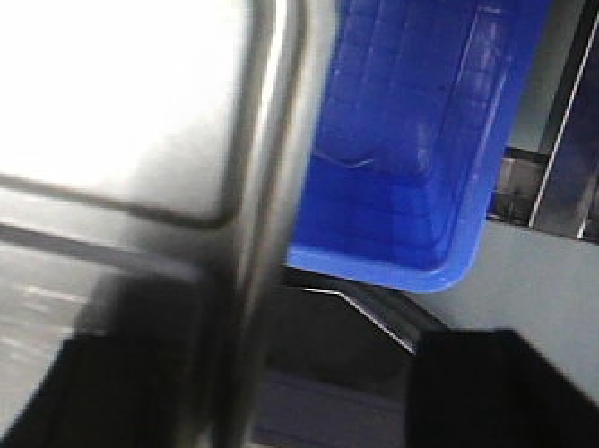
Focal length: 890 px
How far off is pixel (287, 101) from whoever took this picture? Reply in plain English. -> The distance from the camera to pixel (287, 101) is 4.1 inches.
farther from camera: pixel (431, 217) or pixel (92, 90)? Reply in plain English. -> Looking at pixel (431, 217) and pixel (92, 90), the one further back is pixel (431, 217).
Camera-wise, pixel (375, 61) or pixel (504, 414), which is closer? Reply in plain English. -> Between pixel (375, 61) and pixel (504, 414), the one that comes first in depth is pixel (504, 414).
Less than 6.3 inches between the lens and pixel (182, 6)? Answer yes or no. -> Yes.
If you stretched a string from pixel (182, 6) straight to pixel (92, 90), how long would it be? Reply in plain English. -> Pixel (182, 6) and pixel (92, 90) sit about 0.6 inches from each other.
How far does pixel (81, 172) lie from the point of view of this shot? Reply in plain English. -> In this image, the depth of pixel (81, 172) is roughly 4.3 inches.
